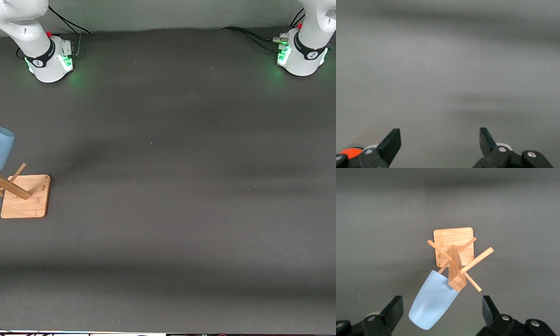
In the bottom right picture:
Q1. I need the depth offset of pixel x=545, y=273 relative to the cup at x=434, y=303, please.
A1. Pixel x=545, y=273 sits 348mm further back.

Q2. Quick one: depth of pixel x=532, y=206?
A2. About 549mm from the camera.

Q3. Please report the distance between the lens and pixel x=491, y=192.
A3. Close to 538mm.

Q4. From the camera, how far is pixel x=554, y=227?
A4. Pixel x=554, y=227 sits about 567mm away.

Q5. Tell me the distance between the cup at x=434, y=303 and pixel x=417, y=293.
A5. Straight line: 396mm.

Q6. Depth to pixel x=469, y=251, please.
A6. The camera is 581mm from pixel x=469, y=251.

